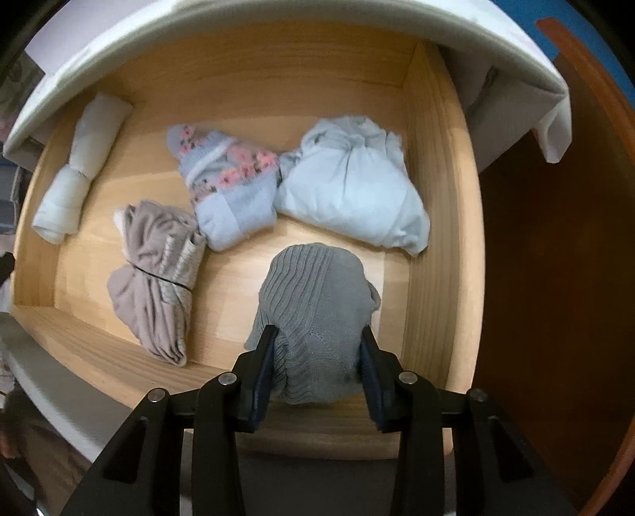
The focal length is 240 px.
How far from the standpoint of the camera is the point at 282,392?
0.097 meters

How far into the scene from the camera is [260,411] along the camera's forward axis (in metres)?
0.070

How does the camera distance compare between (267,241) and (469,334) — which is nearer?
(469,334)

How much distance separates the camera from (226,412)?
0.063 m

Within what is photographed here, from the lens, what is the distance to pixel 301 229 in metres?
0.173

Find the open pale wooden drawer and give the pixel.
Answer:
(433, 238)

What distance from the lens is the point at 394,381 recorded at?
0.248 feet

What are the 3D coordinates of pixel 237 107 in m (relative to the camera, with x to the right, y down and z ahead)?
(-0.069, -0.155, 0.177)

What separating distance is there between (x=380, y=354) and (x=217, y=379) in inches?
2.45

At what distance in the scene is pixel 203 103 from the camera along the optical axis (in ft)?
0.590

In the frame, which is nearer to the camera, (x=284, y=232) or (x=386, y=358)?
(x=386, y=358)

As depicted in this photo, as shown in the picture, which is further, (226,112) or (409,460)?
(226,112)

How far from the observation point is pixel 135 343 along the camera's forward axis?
0.168 meters

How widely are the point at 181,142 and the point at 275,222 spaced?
0.411 ft

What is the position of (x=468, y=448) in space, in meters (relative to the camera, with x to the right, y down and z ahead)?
(0.047, 0.052, 0.048)

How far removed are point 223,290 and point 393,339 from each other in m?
0.129

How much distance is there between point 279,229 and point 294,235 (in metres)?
0.011

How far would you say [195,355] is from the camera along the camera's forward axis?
0.549 ft
